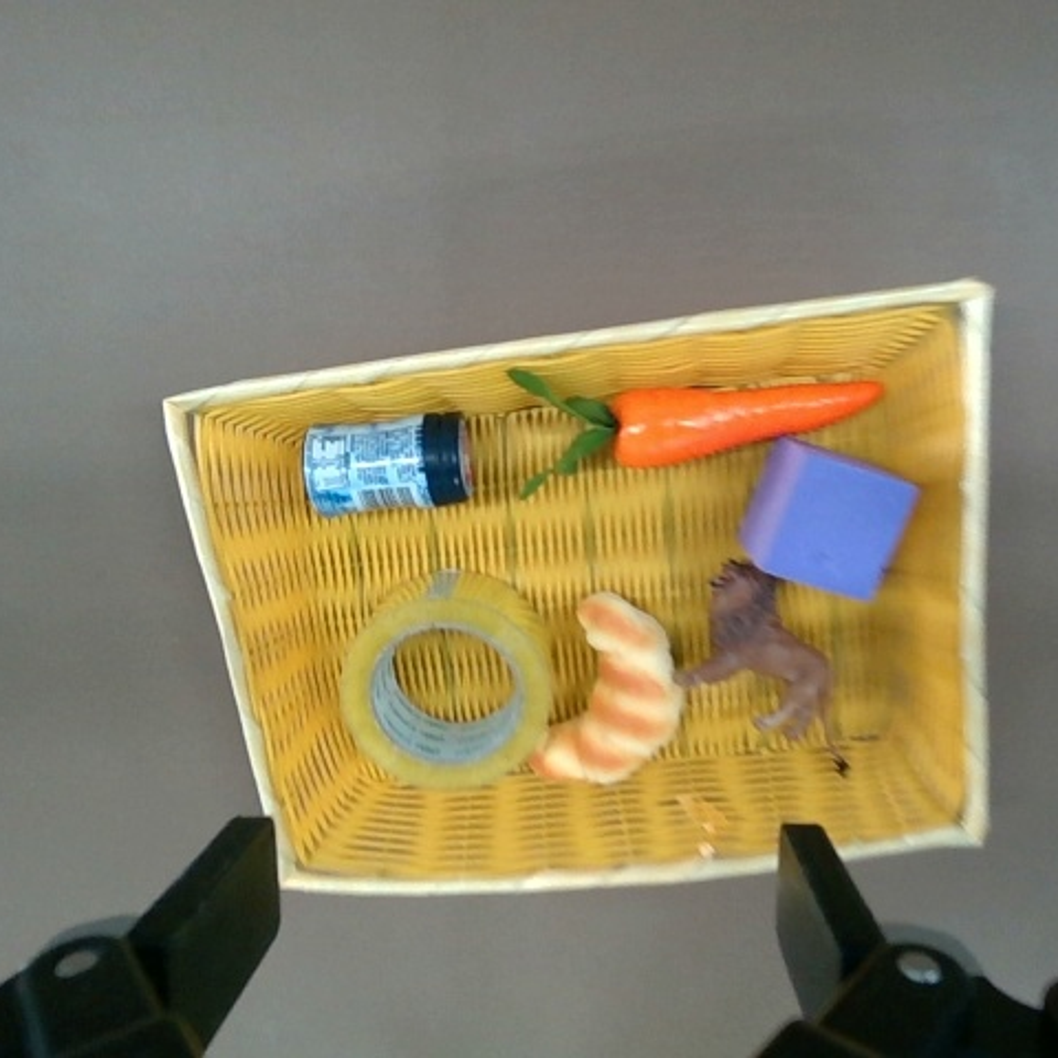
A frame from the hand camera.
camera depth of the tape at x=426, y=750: 0.466 m
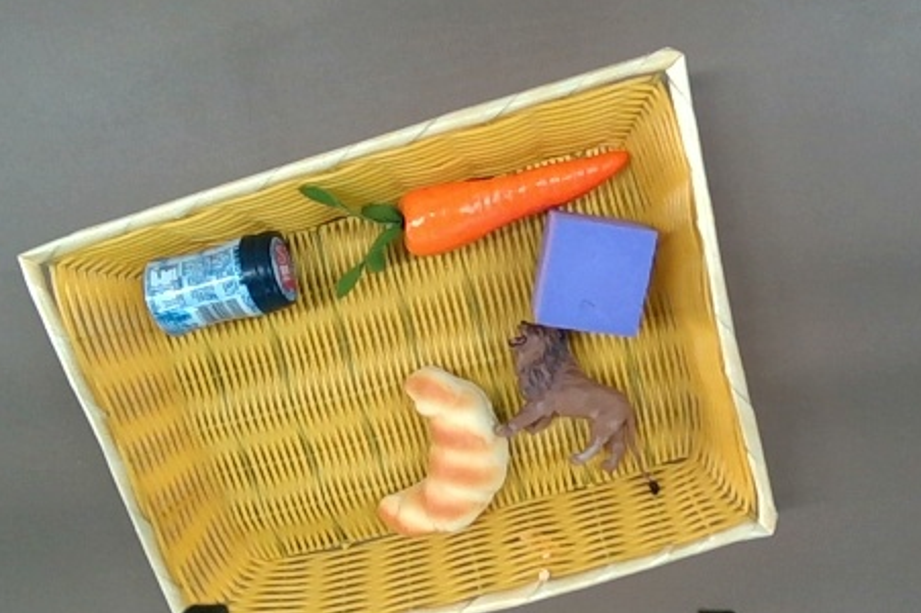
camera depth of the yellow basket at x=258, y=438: 0.532 m
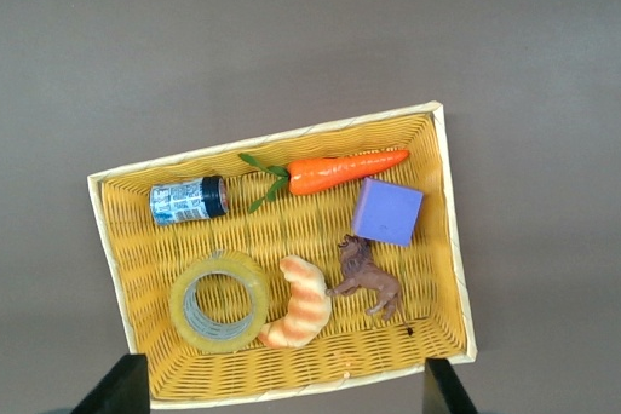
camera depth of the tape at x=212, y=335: 0.538 m
